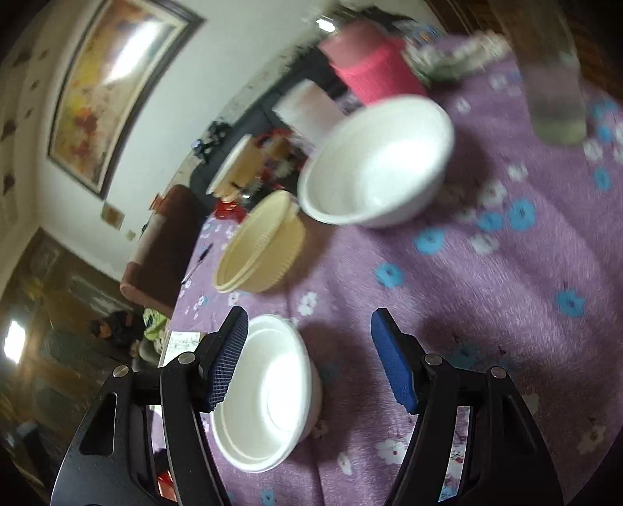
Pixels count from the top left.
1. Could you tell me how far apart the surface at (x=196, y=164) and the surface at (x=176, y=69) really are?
distance from the surface at (x=196, y=164) to the surface at (x=176, y=69) is roughly 0.77 m
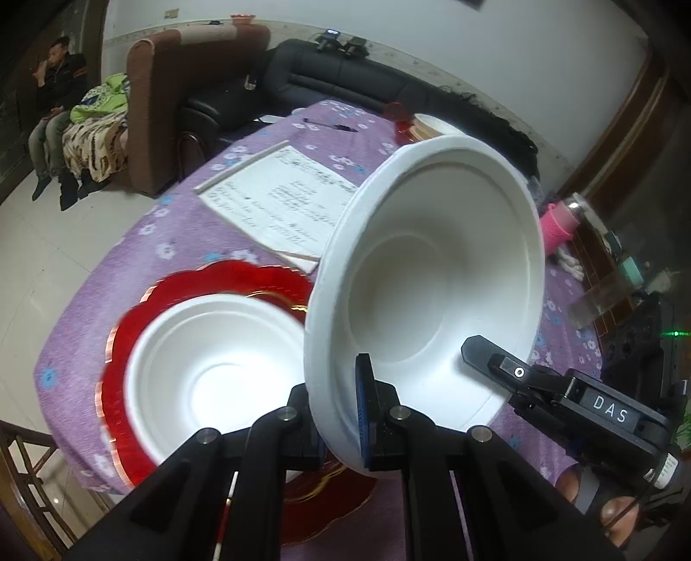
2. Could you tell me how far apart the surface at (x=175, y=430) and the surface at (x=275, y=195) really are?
distance from the surface at (x=175, y=430) to the surface at (x=275, y=195) is roughly 0.27 m
